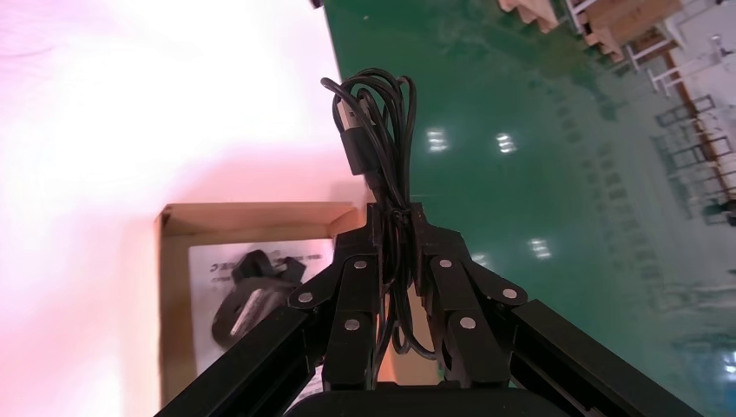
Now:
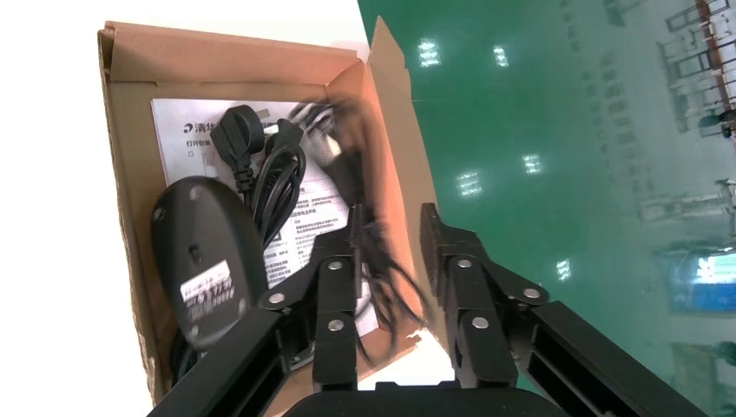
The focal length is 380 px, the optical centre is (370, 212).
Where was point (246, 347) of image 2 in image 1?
on the gripper
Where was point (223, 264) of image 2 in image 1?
hidden
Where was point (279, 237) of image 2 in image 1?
hidden
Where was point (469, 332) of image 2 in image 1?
on the gripper
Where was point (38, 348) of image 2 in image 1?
out of view
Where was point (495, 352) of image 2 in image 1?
on the gripper
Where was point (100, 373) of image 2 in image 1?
out of view
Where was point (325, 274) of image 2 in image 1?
on the gripper
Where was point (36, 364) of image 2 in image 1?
out of view
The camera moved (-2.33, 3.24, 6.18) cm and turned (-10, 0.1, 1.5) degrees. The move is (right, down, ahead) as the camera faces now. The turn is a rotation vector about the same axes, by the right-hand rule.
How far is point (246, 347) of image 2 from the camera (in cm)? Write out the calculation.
Match in image 1: it moves with the camera, so can't triangulate
Depth ≈ 8.0 cm
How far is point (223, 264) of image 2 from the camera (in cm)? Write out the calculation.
Match in image 1: hidden, so can't triangulate
Depth ≈ 20.7 cm
